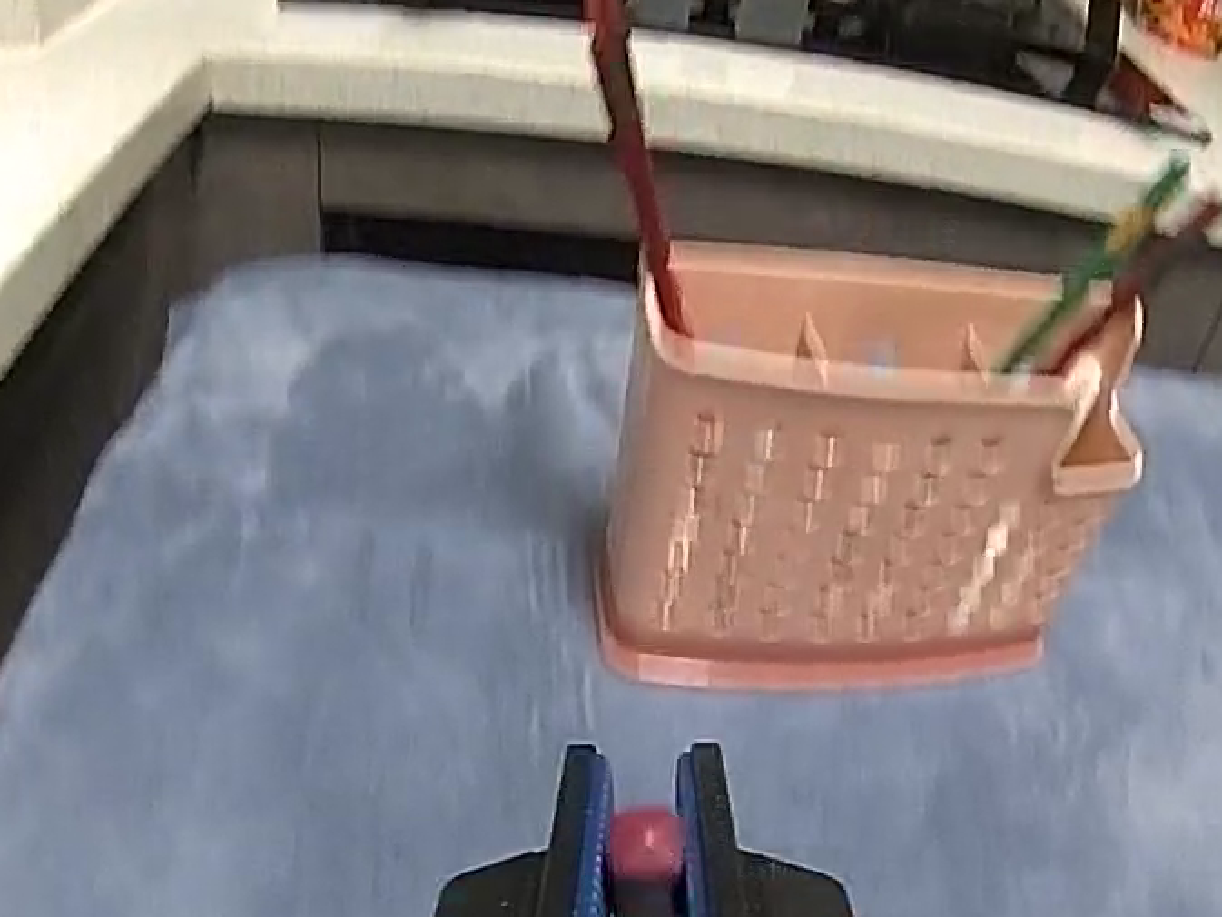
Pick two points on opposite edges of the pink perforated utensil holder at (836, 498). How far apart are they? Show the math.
Actual span ≈ 16.1 cm
Edges: (856, 682), (892, 261)
Apparent span = √((892 − 856)² + (682 − 261)²) = 423 px
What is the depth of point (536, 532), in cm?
46.4
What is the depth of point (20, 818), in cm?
32.9
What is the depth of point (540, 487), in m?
0.485
